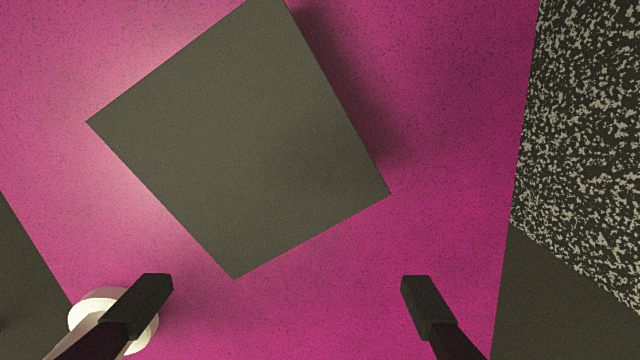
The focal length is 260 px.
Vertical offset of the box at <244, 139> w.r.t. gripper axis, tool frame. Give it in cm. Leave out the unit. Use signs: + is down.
-4

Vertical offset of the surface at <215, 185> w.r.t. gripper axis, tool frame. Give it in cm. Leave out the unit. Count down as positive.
-1

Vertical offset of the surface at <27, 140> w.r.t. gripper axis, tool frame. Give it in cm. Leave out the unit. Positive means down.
-3

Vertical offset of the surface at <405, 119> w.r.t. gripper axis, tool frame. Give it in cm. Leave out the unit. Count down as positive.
-5

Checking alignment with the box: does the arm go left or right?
left

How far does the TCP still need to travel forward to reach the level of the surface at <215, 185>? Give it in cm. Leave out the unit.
9

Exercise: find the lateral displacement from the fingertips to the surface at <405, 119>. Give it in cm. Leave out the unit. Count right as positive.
+9

